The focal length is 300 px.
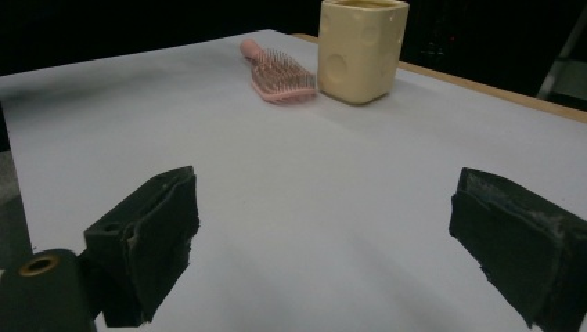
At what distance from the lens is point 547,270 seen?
0.197ft

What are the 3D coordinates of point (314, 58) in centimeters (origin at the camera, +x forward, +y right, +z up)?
(52.4, 3.8, 18.6)

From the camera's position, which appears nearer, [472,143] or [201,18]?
[472,143]

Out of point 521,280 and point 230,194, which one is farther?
point 230,194

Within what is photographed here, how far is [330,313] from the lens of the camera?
0.16m

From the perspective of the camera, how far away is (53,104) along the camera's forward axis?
37.6 centimetres

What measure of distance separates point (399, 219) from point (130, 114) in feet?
1.04

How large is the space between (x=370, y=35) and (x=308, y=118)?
109 mm

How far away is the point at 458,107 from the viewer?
372 mm

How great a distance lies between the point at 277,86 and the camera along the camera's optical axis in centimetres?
37.7

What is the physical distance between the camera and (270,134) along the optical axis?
31.7cm

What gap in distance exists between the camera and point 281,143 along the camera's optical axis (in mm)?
304

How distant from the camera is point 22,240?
0.22m

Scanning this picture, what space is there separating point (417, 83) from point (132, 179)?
388mm

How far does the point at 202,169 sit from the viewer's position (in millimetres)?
268

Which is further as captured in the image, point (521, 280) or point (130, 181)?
point (130, 181)

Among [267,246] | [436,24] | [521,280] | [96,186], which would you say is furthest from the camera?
[436,24]

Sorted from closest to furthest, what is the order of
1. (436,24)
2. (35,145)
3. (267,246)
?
(267,246)
(35,145)
(436,24)

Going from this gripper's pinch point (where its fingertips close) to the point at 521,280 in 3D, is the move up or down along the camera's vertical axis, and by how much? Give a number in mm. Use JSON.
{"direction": "down", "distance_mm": 19}

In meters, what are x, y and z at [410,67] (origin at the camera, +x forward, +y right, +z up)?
(0.539, 0.211, 0.177)

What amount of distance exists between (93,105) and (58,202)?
18.6 cm

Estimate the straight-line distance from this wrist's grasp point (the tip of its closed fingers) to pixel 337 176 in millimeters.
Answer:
151

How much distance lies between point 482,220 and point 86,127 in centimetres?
37.8

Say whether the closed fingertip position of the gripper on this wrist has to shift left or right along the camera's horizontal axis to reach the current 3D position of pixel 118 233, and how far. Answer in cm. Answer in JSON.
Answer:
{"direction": "left", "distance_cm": 4.4}

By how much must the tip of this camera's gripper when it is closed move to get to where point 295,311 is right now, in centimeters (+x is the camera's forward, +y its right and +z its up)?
(5.2, -0.7, -7.4)

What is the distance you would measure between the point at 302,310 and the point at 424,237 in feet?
0.33

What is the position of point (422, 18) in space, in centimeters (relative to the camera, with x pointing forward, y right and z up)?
(154.9, 67.3, 76.2)
